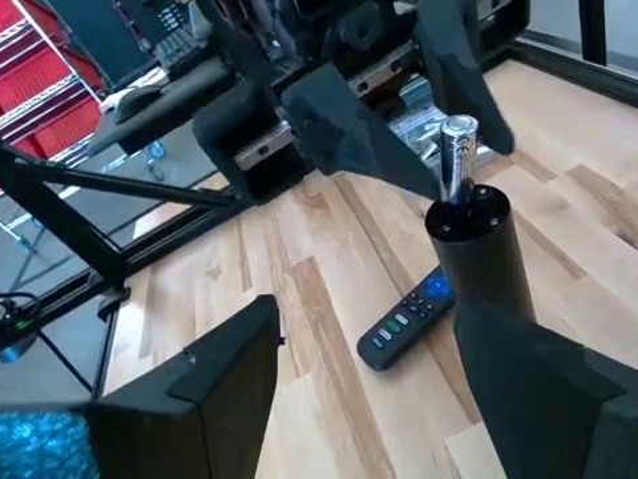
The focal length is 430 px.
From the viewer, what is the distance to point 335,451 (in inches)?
14.02

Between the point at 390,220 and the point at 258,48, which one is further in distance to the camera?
the point at 390,220

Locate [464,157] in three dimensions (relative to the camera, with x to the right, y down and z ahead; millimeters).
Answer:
(54, -30, 157)

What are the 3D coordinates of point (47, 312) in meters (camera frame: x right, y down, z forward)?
(-0.472, 0.126, 0.755)

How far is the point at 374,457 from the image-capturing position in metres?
0.339

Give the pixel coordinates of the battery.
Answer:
(456,145)

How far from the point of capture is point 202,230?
0.721 meters

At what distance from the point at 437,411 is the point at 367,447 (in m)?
0.064

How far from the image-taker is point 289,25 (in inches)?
7.45

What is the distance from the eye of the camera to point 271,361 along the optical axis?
9.2cm

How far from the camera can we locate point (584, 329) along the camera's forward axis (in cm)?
33.2

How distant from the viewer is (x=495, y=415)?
3.34 inches

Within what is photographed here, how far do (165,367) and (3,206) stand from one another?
14.326 ft

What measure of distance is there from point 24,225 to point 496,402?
424.1 centimetres

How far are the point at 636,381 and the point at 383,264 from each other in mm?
423

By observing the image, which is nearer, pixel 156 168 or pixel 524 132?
pixel 524 132

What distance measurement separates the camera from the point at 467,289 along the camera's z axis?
186 mm
